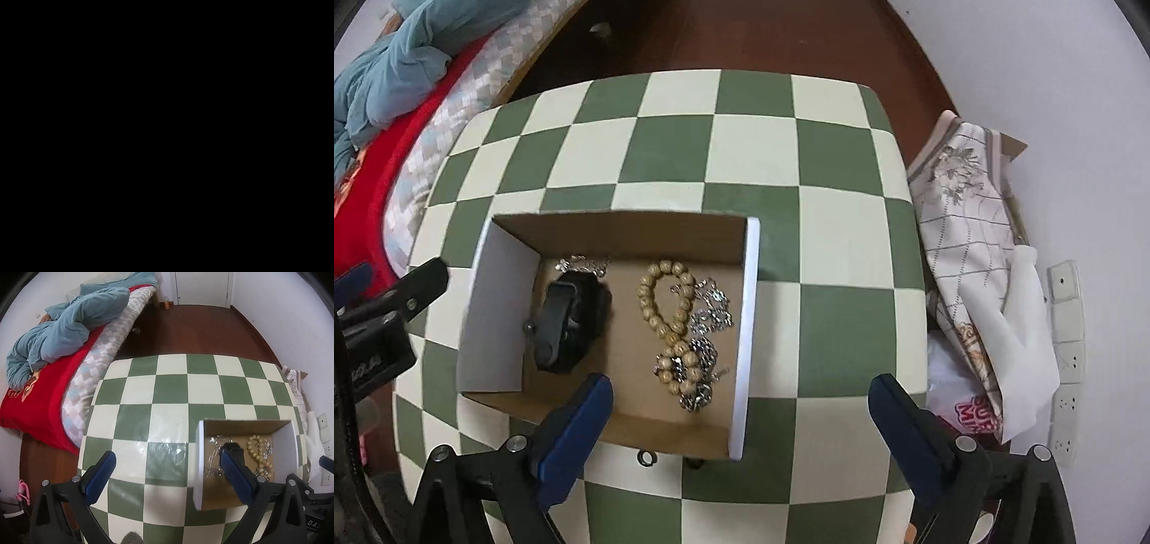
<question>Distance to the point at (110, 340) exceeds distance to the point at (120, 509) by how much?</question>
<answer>235 millimetres</answer>
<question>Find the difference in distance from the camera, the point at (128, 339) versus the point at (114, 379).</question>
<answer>832 millimetres</answer>
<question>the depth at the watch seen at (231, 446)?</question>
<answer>181 millimetres</answer>
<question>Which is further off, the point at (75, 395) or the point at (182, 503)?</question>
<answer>the point at (75, 395)</answer>
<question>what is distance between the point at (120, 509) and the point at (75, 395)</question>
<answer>315 millimetres</answer>
